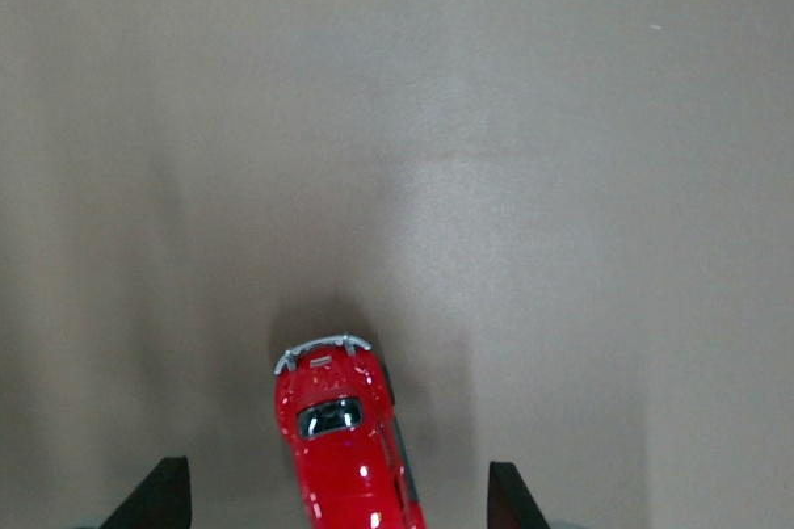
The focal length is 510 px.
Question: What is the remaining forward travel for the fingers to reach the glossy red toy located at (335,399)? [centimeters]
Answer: 1.6 centimeters

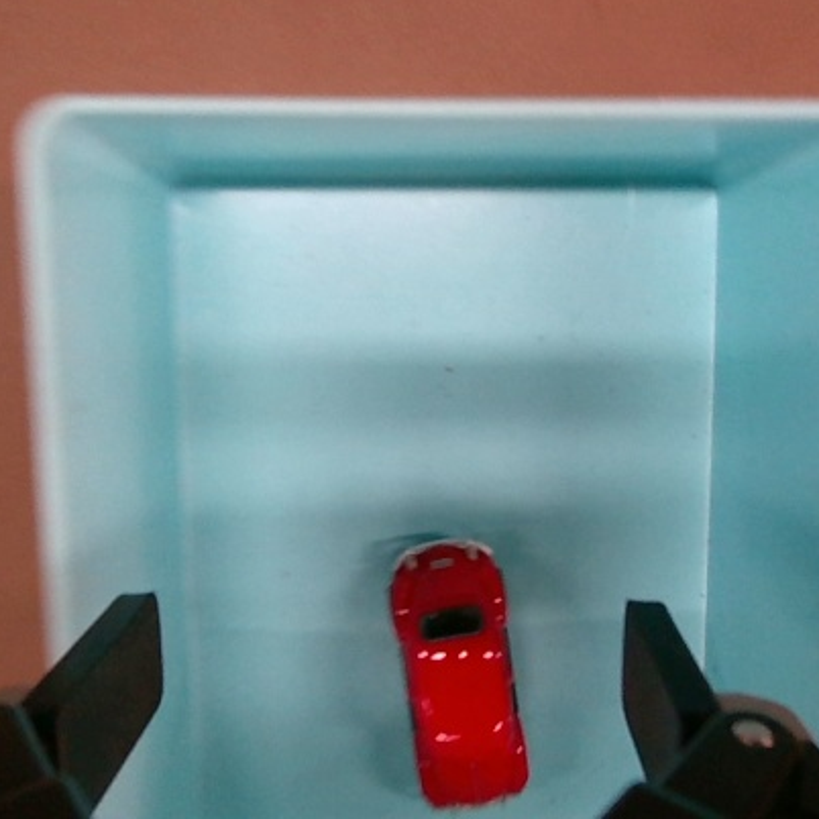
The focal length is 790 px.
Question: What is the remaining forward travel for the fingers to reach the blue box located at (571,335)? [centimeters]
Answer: 17.2 centimeters

